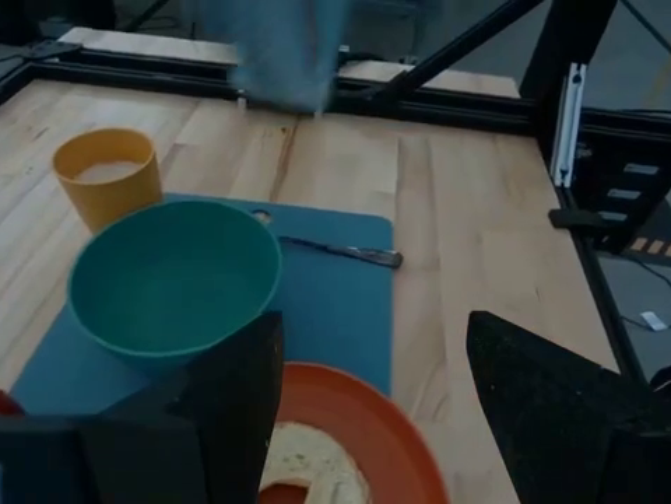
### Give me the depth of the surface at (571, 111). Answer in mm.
568 millimeters.

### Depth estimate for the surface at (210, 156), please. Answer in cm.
The camera is 55.7 centimeters from the surface at (210, 156).

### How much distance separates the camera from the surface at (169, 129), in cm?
Approximately 59.4 centimeters.

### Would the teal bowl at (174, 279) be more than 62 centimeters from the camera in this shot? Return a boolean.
false

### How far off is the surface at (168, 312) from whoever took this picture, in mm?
That's 373 millimeters.

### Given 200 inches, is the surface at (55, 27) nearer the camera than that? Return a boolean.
true

